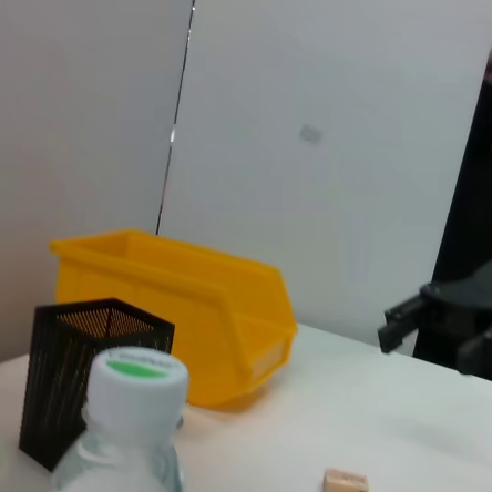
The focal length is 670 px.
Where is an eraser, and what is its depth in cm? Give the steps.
Pixel: (346, 483)
Edge pixels: (322, 480), (366, 490)
Size in pixels = sqrt((366 - 322)^2 + (490 - 480)^2) = 45 px
True size: about 3.3 cm
Depth = focal length * true size / size in pixels = 670 * 3.3 / 45 = 49.1 cm
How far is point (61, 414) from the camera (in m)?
0.46
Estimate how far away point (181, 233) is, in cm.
99.0
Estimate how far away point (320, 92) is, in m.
0.90
